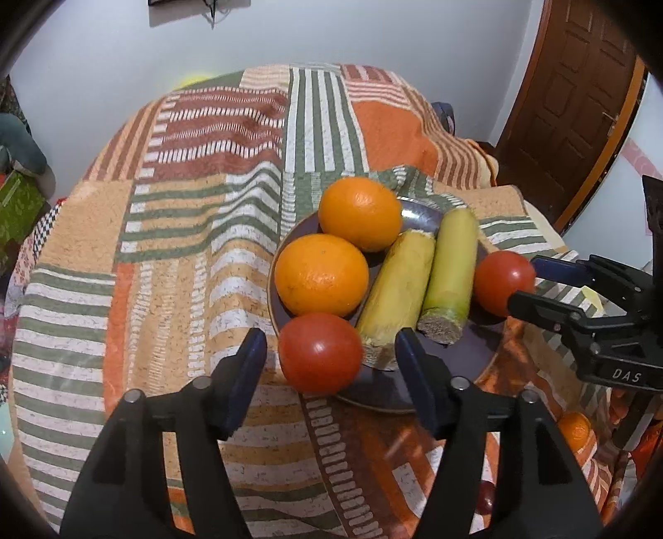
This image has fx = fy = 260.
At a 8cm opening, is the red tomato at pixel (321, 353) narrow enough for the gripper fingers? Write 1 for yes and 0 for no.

1

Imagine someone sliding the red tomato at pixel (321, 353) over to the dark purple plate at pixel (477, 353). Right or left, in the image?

right

